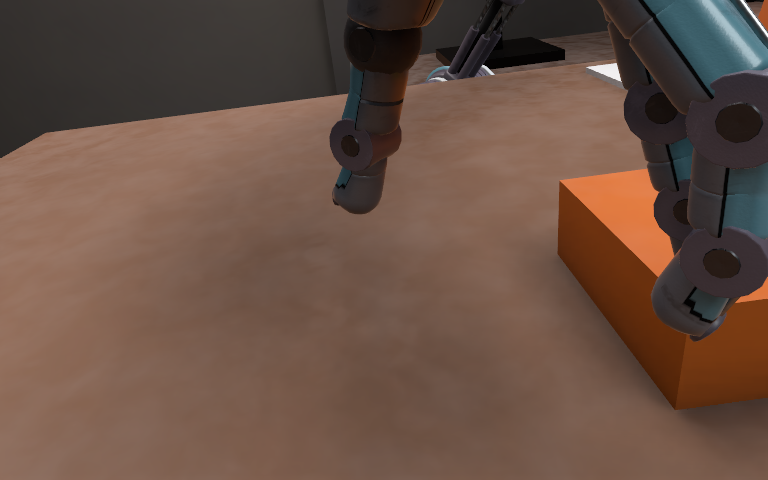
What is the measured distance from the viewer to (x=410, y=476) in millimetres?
217

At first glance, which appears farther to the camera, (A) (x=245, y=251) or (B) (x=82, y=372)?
(A) (x=245, y=251)

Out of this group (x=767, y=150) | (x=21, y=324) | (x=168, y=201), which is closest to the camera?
(x=767, y=150)

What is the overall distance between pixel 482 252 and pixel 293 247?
0.14 m

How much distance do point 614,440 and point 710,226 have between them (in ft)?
0.39

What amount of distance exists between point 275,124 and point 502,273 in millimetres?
493

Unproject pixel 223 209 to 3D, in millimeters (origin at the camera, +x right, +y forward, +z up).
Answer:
(-141, 492, 27)

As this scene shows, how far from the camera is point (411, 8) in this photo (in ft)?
0.65

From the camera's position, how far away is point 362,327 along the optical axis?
30.9cm

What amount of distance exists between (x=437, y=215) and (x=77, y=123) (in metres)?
2.52

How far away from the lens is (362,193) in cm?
24.7

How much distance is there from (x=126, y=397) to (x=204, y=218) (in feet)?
0.73

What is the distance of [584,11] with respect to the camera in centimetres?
230.3

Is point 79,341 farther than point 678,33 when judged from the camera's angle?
Yes

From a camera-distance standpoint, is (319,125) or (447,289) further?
(319,125)

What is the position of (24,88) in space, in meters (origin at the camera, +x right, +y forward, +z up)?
(-1.536, 2.398, 0.647)

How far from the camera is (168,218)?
1.601 feet

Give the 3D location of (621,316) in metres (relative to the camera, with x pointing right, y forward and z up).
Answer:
(0.115, 0.272, -0.037)

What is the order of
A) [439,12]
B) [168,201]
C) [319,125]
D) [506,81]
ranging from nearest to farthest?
[168,201]
[319,125]
[506,81]
[439,12]

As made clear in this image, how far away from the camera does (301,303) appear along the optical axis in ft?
1.11

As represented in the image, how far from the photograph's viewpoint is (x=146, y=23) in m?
2.32

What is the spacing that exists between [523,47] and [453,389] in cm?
173.8

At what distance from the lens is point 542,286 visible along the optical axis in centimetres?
32.5
